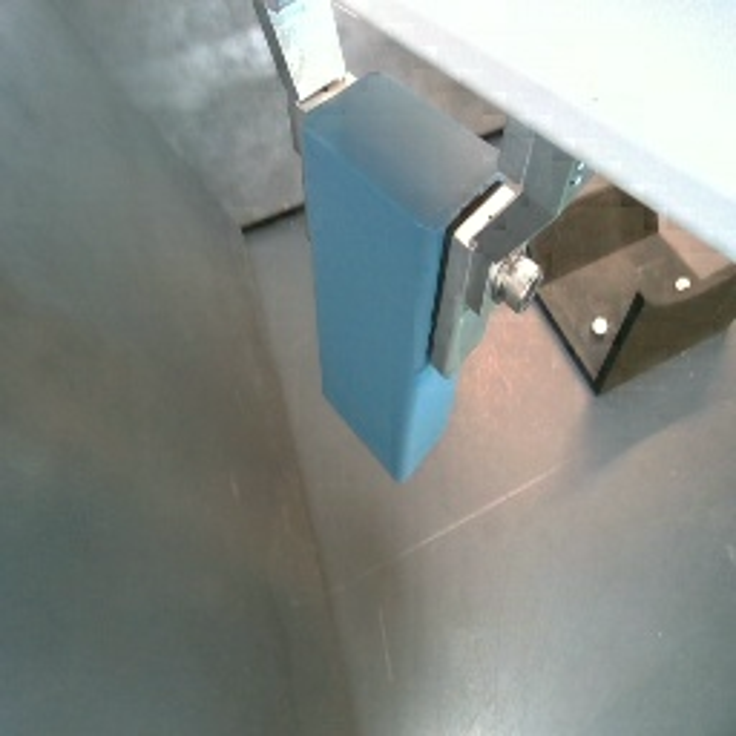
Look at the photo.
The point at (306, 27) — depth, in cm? ~12.6 centimeters
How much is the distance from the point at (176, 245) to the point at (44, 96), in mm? ~107 millimeters
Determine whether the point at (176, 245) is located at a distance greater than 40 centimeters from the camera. no
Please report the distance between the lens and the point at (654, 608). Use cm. ~25.0 centimeters
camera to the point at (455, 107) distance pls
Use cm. ~42.8 centimeters
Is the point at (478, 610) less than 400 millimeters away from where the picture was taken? yes
